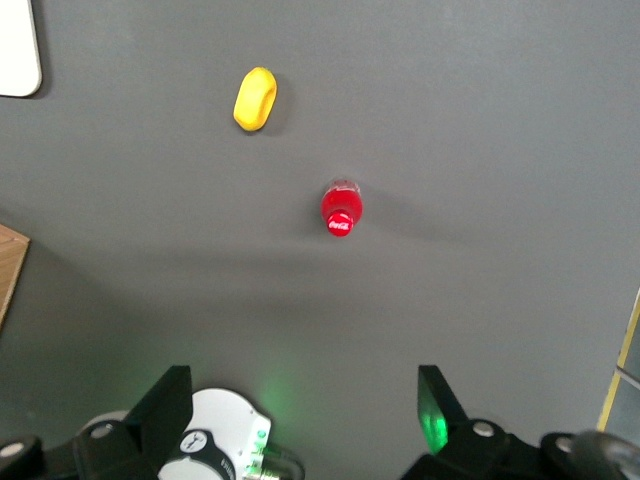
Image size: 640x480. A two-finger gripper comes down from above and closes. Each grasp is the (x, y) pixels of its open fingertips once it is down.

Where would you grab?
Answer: [[236, 91], [277, 108]]

